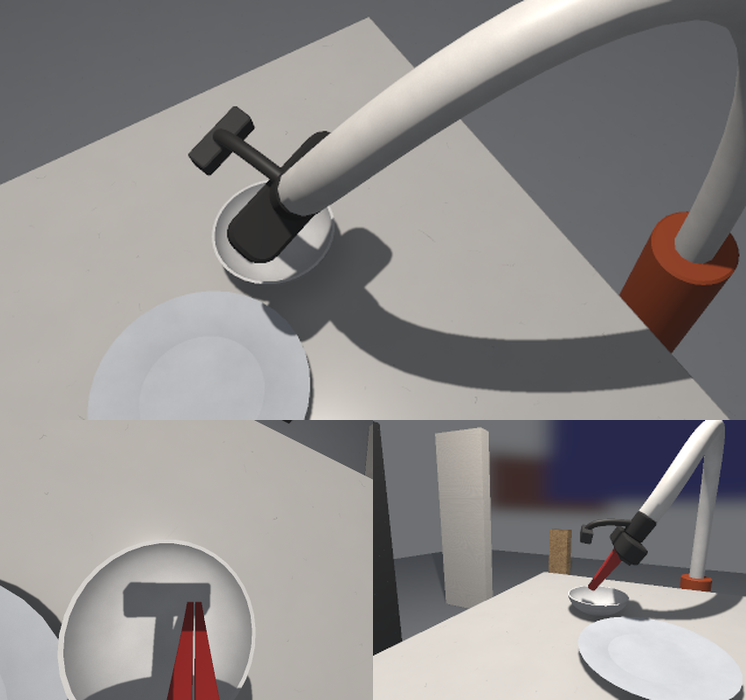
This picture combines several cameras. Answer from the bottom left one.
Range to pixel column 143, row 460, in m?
0.166 m from the camera.
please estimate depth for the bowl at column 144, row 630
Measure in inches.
That's 5.6 in.
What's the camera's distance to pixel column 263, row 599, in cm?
Pixel column 263, row 599 sits about 16.4 cm away.
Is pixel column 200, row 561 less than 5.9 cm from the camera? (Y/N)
N.
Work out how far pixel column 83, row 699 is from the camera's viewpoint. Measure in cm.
Pixel column 83, row 699 sits about 10.6 cm away.
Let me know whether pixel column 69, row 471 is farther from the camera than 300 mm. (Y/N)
N.
